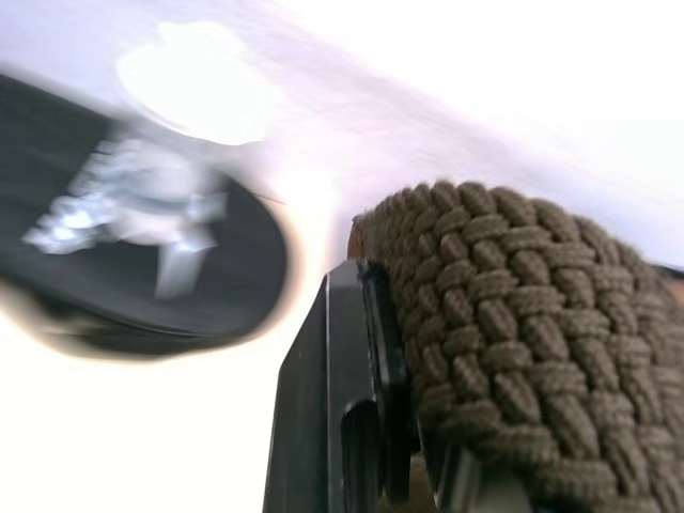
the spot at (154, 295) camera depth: 0.304 meters
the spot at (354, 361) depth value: 0.061 meters
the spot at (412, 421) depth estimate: 0.062 meters
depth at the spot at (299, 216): 0.493 meters
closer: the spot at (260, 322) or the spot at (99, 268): the spot at (99, 268)
